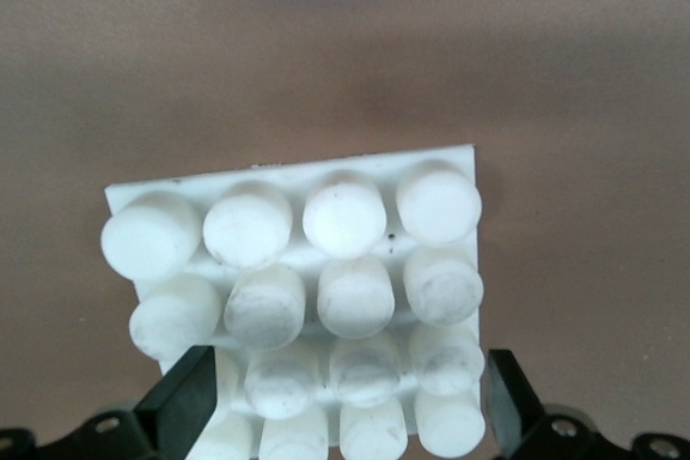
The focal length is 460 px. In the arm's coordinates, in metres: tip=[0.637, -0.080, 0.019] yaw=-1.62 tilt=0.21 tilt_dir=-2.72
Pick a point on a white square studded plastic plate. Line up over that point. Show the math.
White square studded plastic plate: pixel (328, 278)
Where the gripper would land: (354, 348)
Error right in the image: about -0.008 m
Error up in the image: about 0.027 m
Image right, in the arm's axes = (cos(yaw), sin(yaw)) = (cos(-1.62), sin(-1.62)) = (-0.049, -0.999)
Image up, in the arm's axes = (-sin(yaw), cos(yaw)) = (0.999, -0.049)
Move = error right * image right + error up * image up = -0.008 * (-0.049, -0.999) + 0.027 * (0.999, -0.049) = (0.027, 0.007) m
New position = tip + move = (0.637, -0.080) + (0.027, 0.007) = (0.664, -0.073) m
Distance to move = sqrt(0.027^2 + 0.007^2) = 0.028 m
Lined up already (within 0.02 m)? 0.028 >= 0.02, so no
